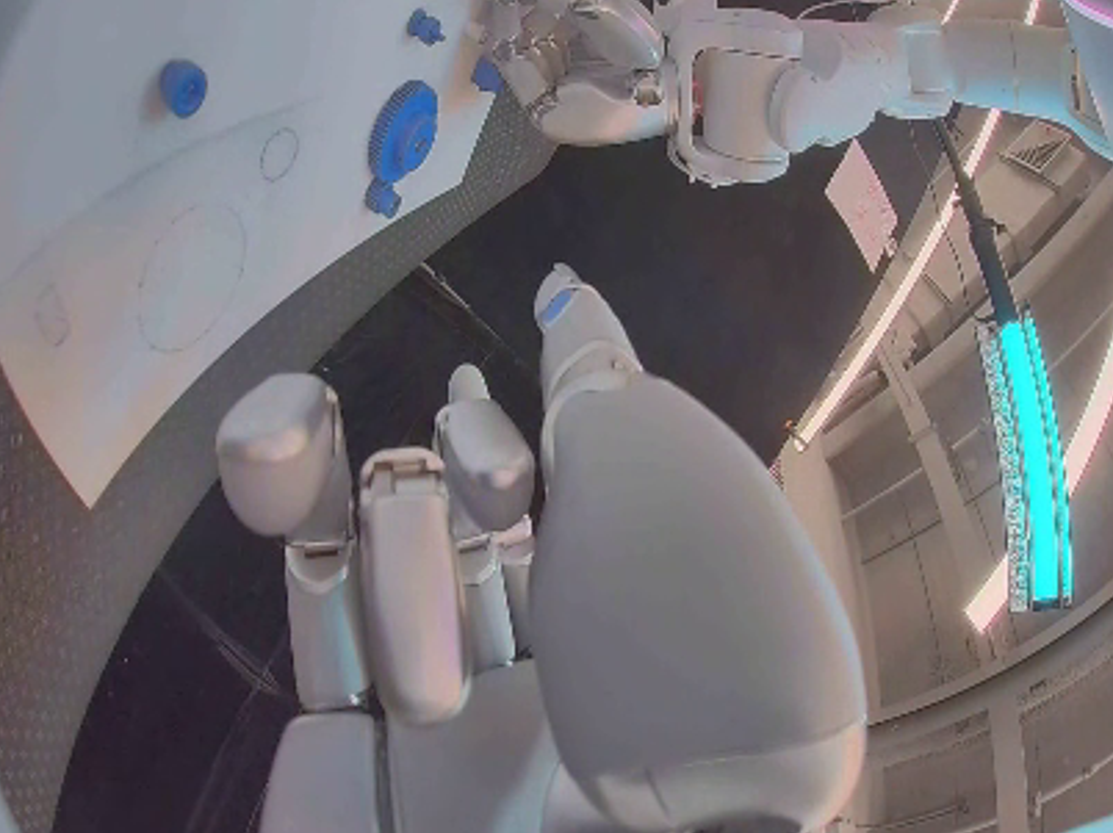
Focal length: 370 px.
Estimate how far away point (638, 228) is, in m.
0.992
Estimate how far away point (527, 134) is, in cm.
47.6
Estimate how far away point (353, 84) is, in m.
0.144
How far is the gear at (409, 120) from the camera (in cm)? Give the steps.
Physical size ≈ 5.8 cm
Edges: (381, 178), (427, 86)
Size in the image = √((427 - 381)² + (178 - 86)²) = 103 px
Depth = focal length × physical size / size in the image = 370 × 5.8 / 103 = 20.8 cm
